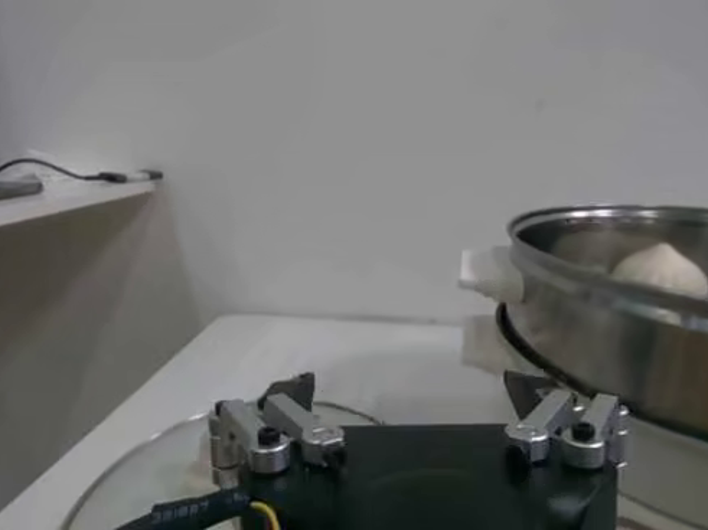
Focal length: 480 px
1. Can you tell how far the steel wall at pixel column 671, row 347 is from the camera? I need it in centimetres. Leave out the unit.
22.0
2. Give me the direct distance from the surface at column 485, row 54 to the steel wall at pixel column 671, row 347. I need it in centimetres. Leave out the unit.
50.0
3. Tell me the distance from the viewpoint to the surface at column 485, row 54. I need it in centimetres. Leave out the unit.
60.8
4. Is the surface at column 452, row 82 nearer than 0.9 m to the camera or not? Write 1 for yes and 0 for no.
1
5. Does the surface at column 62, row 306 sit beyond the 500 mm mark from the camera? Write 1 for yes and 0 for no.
1
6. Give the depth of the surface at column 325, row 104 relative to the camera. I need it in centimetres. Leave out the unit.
66.6
